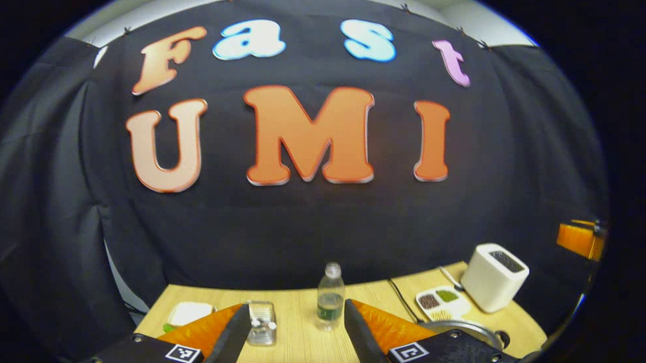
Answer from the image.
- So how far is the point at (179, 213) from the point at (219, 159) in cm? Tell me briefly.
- Estimated: 20.8 centimetres.
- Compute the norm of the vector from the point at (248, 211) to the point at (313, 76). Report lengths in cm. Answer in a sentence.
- They're about 41.9 centimetres apart.
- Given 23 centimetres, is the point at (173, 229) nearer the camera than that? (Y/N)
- N.
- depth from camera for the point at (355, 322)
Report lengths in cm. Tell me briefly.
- Maybe 9.3 centimetres.
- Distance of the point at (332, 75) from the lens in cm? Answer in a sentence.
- It's 46.6 centimetres away.
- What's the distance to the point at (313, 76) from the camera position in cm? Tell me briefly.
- Approximately 45.8 centimetres.
